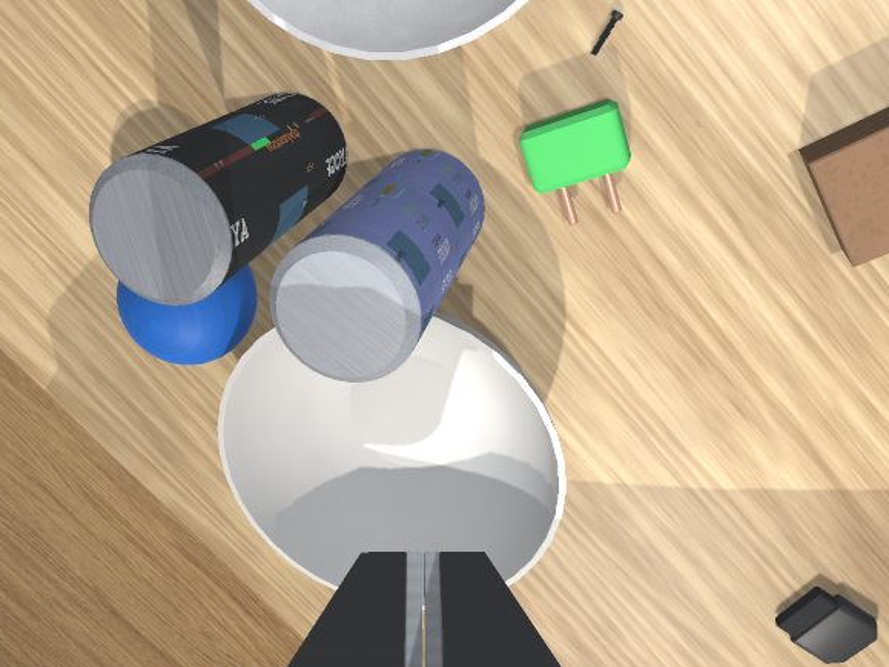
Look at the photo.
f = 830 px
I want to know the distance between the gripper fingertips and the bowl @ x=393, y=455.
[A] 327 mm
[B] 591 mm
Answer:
A
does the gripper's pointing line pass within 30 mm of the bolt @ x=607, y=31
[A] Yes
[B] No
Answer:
B
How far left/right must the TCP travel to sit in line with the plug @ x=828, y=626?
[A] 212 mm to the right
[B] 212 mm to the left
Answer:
A
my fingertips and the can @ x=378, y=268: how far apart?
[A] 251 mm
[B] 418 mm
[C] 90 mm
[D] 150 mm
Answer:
D
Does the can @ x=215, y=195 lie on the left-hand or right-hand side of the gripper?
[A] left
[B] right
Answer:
A
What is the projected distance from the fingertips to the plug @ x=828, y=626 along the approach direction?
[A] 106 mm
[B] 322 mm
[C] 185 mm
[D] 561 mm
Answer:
C
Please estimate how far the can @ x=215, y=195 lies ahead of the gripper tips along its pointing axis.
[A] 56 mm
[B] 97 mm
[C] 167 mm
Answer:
C
